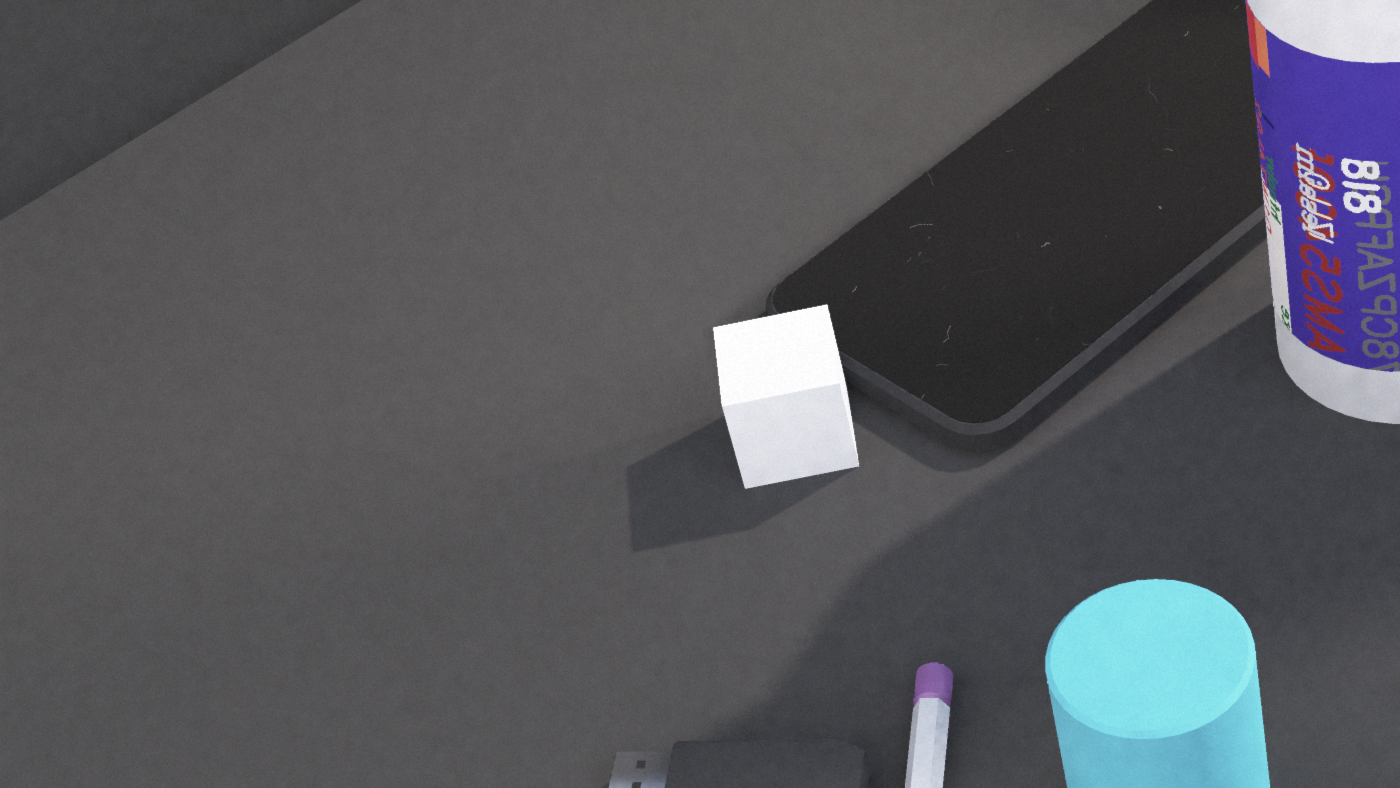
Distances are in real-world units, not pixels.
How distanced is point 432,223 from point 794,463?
13.8 cm

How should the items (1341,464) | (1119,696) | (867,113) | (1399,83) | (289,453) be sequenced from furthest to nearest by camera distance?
(867,113) > (289,453) > (1341,464) > (1399,83) > (1119,696)

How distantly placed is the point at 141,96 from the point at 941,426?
1.044 feet

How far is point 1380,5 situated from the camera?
19.98 inches

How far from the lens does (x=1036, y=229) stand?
63.3cm

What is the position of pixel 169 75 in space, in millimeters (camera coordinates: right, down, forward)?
(-154, -92, 818)

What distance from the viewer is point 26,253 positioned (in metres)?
0.719

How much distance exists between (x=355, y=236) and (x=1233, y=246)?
216 mm

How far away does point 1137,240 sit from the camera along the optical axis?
0.624 m

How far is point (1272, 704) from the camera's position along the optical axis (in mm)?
534

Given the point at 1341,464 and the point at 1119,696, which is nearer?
the point at 1119,696

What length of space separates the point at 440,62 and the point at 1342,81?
0.290m

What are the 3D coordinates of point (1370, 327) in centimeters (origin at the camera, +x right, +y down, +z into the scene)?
(13.4, -1.3, 56.3)

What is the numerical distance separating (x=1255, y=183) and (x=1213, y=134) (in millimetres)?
21

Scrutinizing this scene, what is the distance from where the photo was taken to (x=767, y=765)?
1.764 feet

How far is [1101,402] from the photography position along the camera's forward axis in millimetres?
601

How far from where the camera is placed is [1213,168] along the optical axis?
0.636m

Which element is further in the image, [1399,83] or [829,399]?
[829,399]

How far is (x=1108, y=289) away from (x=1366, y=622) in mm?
105

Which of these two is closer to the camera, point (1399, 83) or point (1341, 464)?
point (1399, 83)

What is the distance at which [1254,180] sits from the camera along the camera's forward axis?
2.067ft

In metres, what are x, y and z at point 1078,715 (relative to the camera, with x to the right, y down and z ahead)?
(0.062, 0.053, 0.466)

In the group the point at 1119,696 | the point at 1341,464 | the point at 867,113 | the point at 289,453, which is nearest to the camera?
the point at 1119,696
